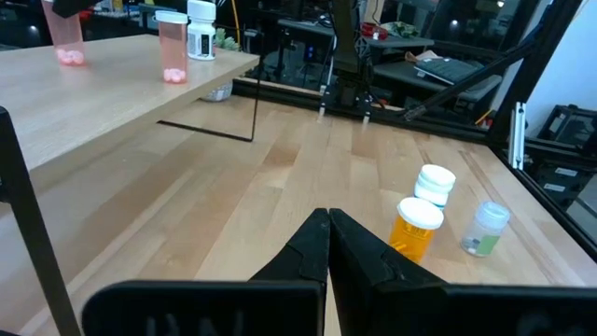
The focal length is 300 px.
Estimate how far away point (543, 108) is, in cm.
319.4
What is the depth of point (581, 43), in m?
2.800
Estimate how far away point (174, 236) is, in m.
0.344
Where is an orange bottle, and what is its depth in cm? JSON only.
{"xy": [420, 219], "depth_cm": 30.9}
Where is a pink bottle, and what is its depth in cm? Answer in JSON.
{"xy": [65, 27], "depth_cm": 29.2}
